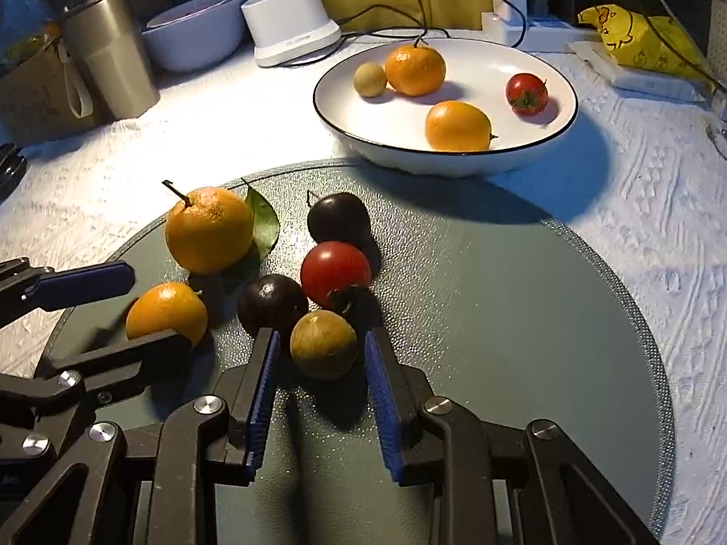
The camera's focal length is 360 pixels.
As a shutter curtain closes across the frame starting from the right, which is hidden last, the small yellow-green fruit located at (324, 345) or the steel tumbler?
the steel tumbler

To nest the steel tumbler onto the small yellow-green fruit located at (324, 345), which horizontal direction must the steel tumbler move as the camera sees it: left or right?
right

